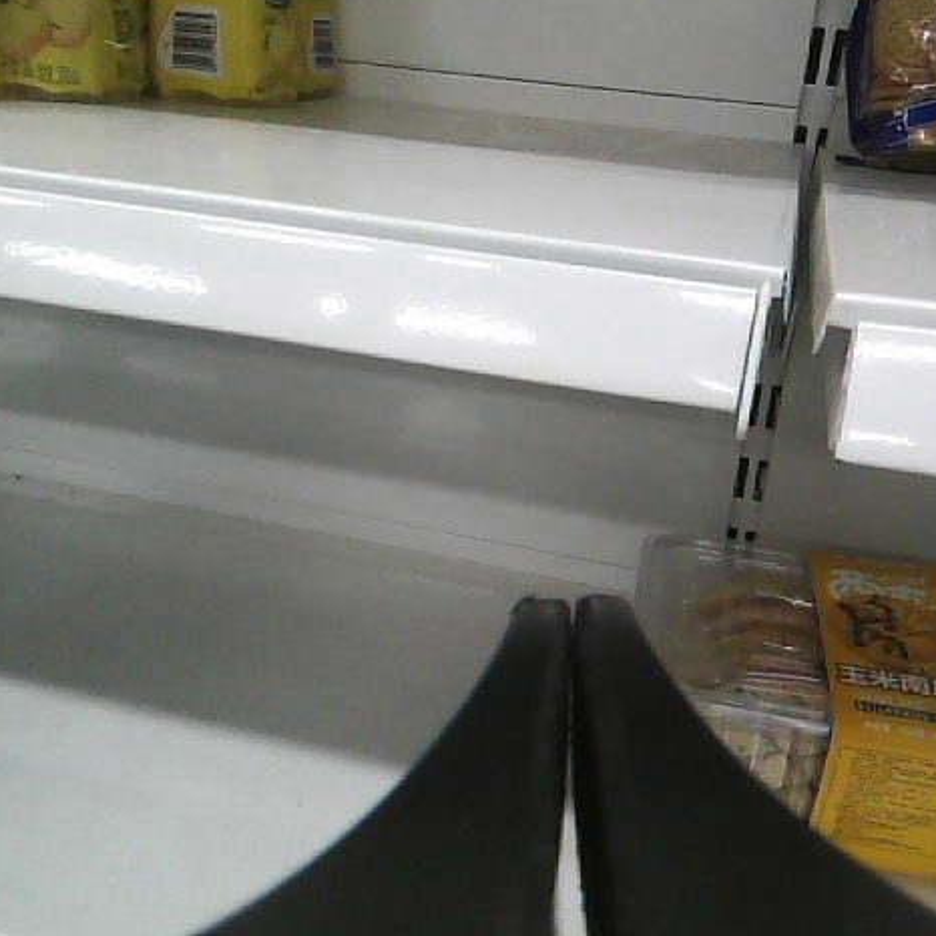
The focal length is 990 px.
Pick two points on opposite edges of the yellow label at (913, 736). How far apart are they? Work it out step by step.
True size ~ 15.2 cm
Opposite edges: (913, 567), (913, 872)
Size in pixels = 872 - 567 = 305 px
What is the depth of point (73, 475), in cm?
75.0
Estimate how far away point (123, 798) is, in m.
0.469
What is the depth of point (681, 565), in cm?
53.2
